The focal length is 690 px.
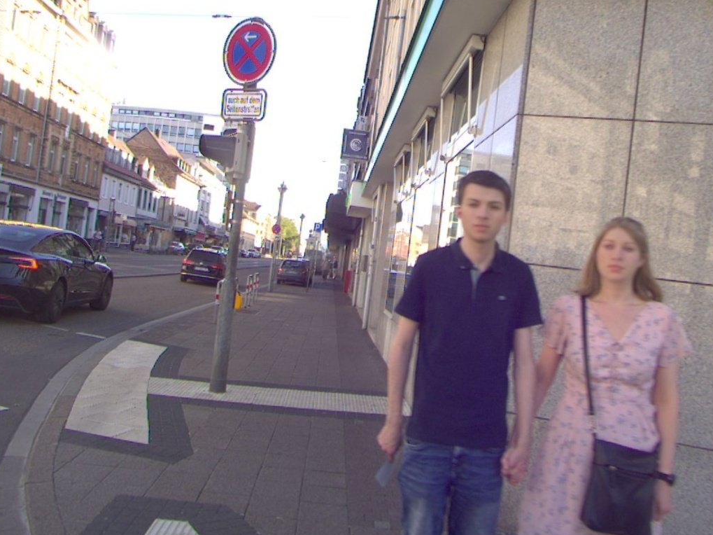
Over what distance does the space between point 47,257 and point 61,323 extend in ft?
4.63

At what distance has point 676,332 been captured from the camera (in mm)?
2256

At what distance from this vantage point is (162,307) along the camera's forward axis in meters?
17.3

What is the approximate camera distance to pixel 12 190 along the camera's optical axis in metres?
48.4

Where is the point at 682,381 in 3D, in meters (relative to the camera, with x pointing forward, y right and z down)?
(2.23, 1.08, 0.36)

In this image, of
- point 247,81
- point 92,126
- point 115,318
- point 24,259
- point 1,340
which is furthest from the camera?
point 92,126

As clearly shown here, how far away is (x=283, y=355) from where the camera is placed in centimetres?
1061

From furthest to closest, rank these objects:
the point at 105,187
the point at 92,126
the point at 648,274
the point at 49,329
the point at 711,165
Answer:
1. the point at 105,187
2. the point at 92,126
3. the point at 49,329
4. the point at 711,165
5. the point at 648,274

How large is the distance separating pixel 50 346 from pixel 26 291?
1.12 metres

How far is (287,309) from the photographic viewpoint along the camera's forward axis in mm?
21802

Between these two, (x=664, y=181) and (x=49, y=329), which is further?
(x=49, y=329)

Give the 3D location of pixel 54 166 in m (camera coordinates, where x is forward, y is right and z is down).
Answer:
(54.44, -23.03, -7.46)

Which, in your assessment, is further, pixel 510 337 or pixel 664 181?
pixel 664 181

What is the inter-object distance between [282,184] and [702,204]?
26.2 meters

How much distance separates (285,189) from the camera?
29382 mm

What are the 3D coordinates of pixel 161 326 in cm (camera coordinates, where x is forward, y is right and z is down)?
(1296, -355, 104)

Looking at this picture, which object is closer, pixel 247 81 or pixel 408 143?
pixel 247 81

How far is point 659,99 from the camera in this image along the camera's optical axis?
3.85 m

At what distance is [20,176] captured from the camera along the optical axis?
162ft

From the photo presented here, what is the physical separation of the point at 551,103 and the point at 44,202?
56.7 m

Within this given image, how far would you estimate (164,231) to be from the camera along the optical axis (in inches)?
3159

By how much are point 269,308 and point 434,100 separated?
14199mm

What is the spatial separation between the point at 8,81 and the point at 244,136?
1821 inches
